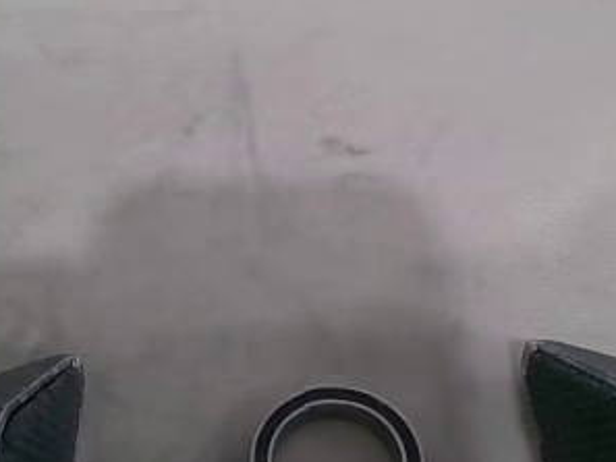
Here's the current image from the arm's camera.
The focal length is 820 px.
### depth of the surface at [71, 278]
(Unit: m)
0.116 m

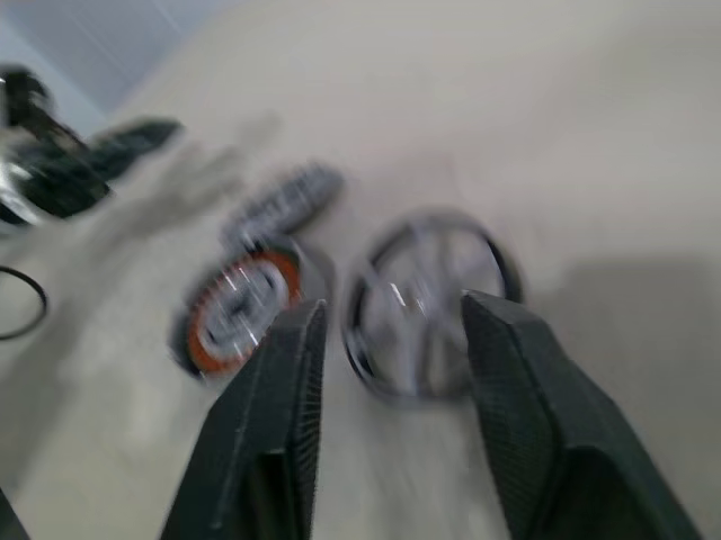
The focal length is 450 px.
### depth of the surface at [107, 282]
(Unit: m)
0.369 m

